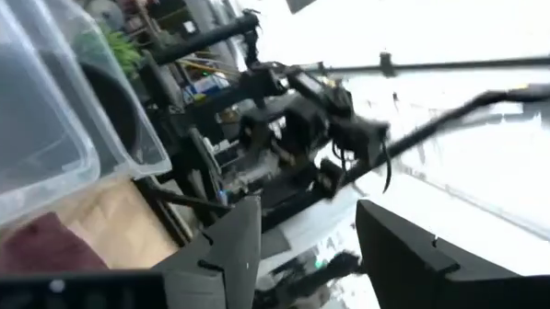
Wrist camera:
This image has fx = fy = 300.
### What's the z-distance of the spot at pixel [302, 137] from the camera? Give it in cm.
46.1 centimeters

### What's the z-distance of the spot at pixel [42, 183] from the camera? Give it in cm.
15.5 centimeters

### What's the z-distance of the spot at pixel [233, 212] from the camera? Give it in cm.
8.9 centimeters

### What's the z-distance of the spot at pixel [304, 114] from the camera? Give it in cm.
46.0 centimeters

